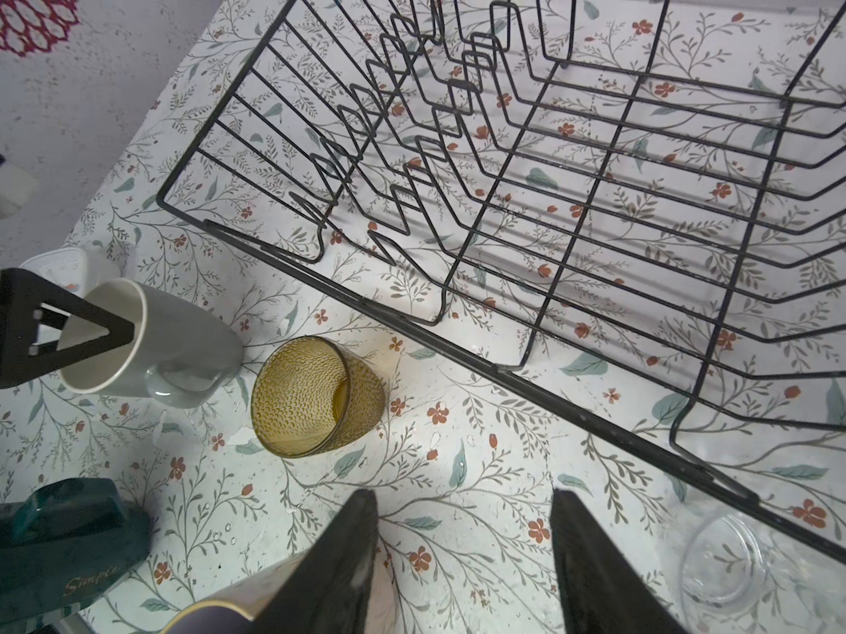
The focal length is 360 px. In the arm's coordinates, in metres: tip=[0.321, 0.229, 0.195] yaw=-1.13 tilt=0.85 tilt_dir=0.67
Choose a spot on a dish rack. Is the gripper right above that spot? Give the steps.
Dish rack: pixel (610, 203)
Where the gripper would land: (527, 476)
Gap right in the image ≈ 0.082 m
Gap up in the image ≈ 0.202 m
Image right, in the arm's axes = (cos(yaw), sin(yaw)) = (cos(-1.13), sin(-1.13)) = (0.427, -0.904)
Image up, in the arm's axes = (-sin(yaw), cos(yaw)) = (0.904, 0.427)
Move = gap right · image right + gap up · image up = 0.082 · (0.427, -0.904) + 0.202 · (0.904, 0.427) = (0.218, 0.012) m
New position = tip + move = (0.321, 0.229) + (0.218, 0.012) = (0.539, 0.241) m
Distance to move = √(0.218² + 0.012²) = 0.218 m
Lined up (within 0.02 m)? 0.218 ≥ 0.02, so no
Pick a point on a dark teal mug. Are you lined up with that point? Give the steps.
Dark teal mug: pixel (50, 549)
Where the gripper would land: (527, 476)
Gap right in the image ≈ -0.326 m
Gap up in the image ≈ -0.049 m
Image right, in the arm's axes = (cos(yaw), sin(yaw)) = (cos(-1.13), sin(-1.13)) = (0.427, -0.904)
Image up, in the arm's axes = (-sin(yaw), cos(yaw)) = (0.904, 0.427)
Move = gap right · image right + gap up · image up = -0.326 · (0.427, -0.904) + (-0.049) · (0.904, 0.427) = (-0.183, 0.274) m
New position = tip + move = (0.321, 0.229) + (-0.183, 0.274) = (0.138, 0.503) m
Distance to move = √((-0.183)² + 0.274²) = 0.329 m
Lined up (within 0.02 m)? 0.329 ≥ 0.02, so no
